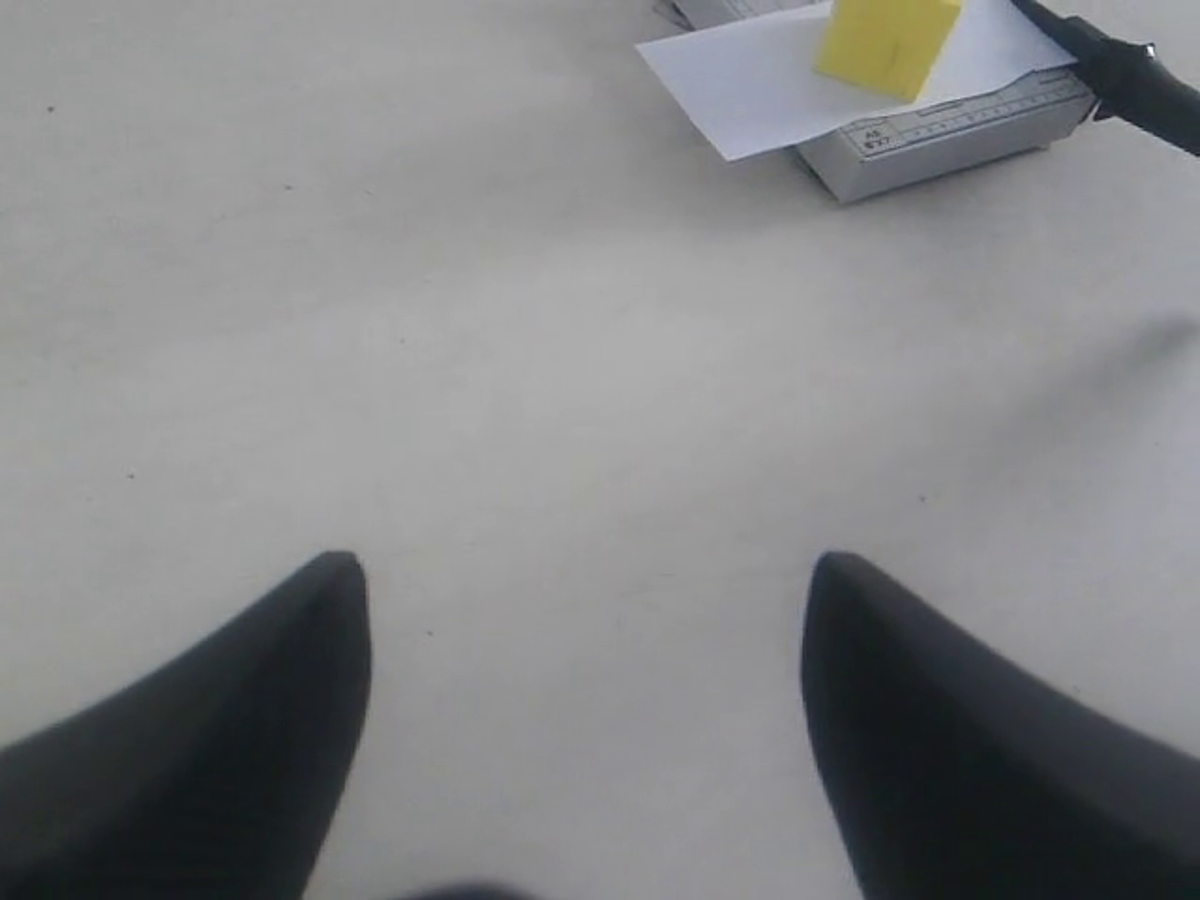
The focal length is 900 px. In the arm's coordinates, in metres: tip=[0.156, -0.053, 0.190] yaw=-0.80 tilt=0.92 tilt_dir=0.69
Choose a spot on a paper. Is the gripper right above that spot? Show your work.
Paper: at (743, 79)
Spot straight below the gripper: (487, 842)
Error right in the image ≈ 0.115 m
Error up in the image ≈ 0.385 m
Image right, in the arm's axes = (cos(yaw), sin(yaw)) = (cos(-0.80), sin(-0.80)) = (0.697, -0.717)
Image up, in the arm's axes = (-sin(yaw), cos(yaw)) = (0.717, 0.697)
Move = error right · image right + error up · image up = 0.115 · (0.697, -0.717) + 0.385 · (0.717, 0.697) = (0.356, 0.186) m
New position = tip + move = (0.156, -0.053) + (0.356, 0.186) = (0.512, 0.133) m
Distance to move = √(0.356² + 0.186²) = 0.402 m
Lined up (within 0.02 m)? 0.402 ≥ 0.02, so no
